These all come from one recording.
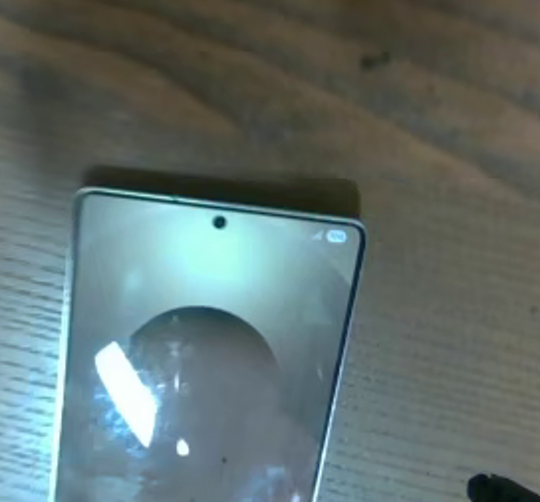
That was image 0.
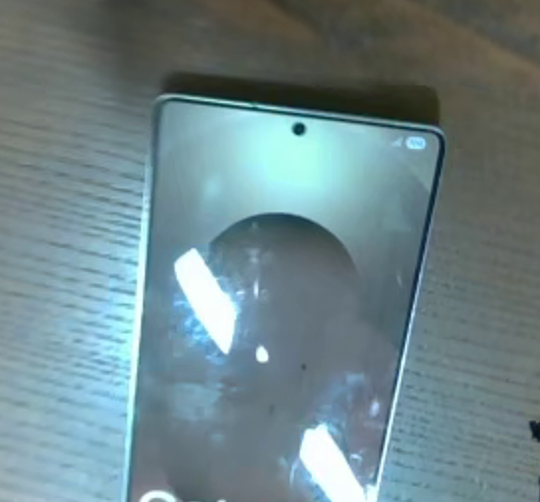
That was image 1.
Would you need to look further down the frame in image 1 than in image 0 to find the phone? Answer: no
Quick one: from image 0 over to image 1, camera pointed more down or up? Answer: down
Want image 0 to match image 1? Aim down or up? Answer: down
